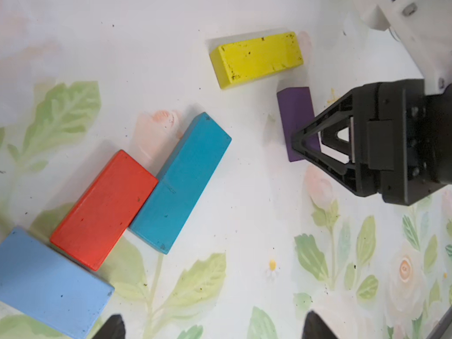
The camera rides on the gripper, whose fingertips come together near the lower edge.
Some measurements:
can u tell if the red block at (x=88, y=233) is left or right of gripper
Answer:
Left
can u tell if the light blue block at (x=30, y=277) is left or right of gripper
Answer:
Left
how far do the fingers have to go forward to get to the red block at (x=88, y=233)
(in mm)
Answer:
Approximately 68mm
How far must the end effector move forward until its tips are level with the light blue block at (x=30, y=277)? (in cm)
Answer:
Approximately 4.5cm
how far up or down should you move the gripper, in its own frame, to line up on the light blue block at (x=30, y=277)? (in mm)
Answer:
24mm down
